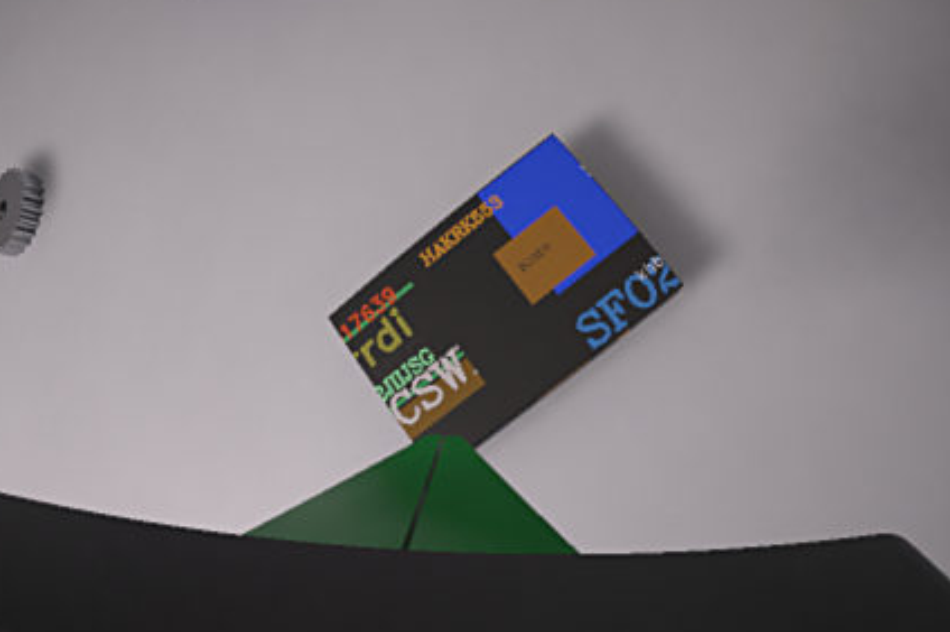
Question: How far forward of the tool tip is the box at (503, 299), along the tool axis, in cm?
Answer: 8.8 cm

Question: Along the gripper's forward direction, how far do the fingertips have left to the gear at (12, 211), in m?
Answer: 0.175 m

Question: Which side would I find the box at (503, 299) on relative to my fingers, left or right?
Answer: Right

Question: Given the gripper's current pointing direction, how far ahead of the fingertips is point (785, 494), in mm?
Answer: 64 mm

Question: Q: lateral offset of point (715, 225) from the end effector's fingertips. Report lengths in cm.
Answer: Right: 9.9 cm

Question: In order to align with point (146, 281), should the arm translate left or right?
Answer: Left

